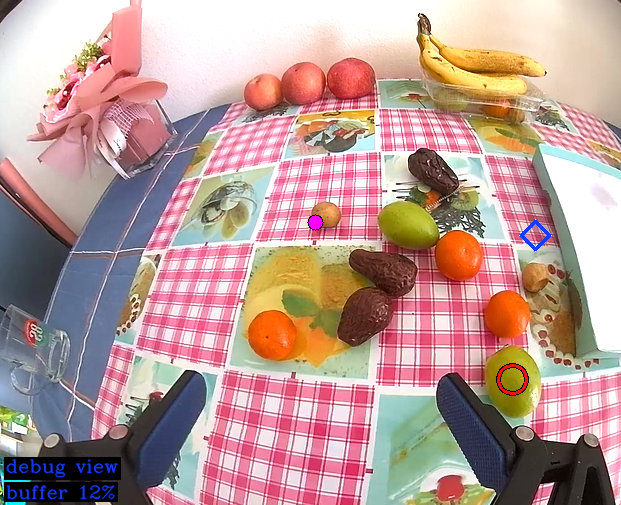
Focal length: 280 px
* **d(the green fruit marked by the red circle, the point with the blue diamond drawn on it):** 152 millimeters
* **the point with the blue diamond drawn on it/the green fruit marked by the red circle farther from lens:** the point with the blue diamond drawn on it
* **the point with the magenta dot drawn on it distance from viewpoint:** 254 millimeters
